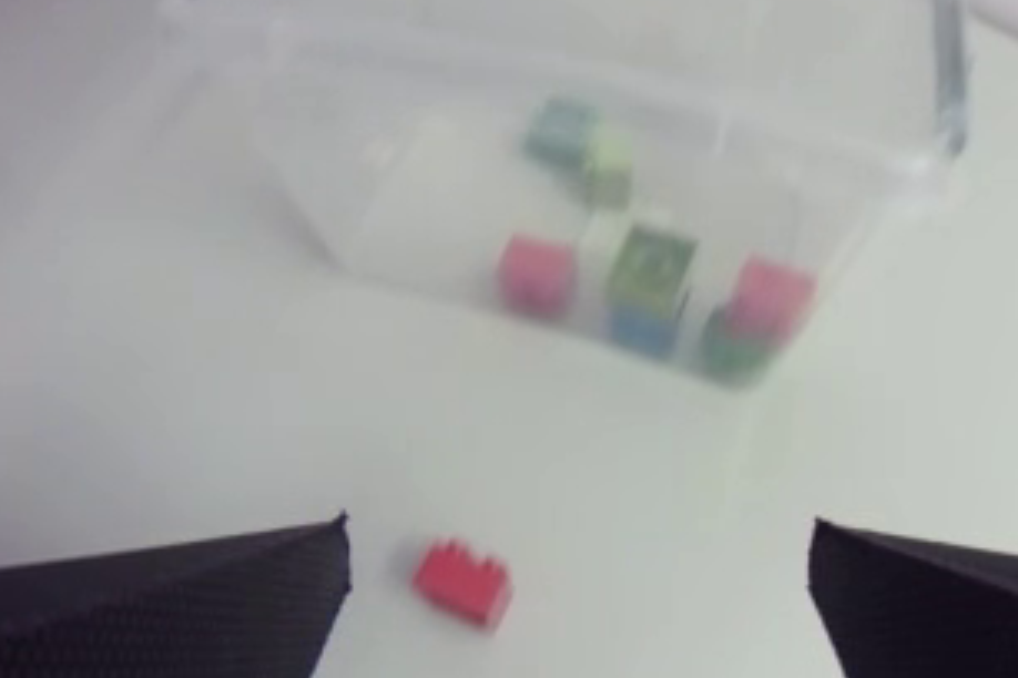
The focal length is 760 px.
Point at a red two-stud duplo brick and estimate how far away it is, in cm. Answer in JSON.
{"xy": [460, 579], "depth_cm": 26.9}
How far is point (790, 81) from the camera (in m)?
0.36
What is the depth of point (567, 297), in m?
0.32
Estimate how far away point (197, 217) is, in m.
0.40
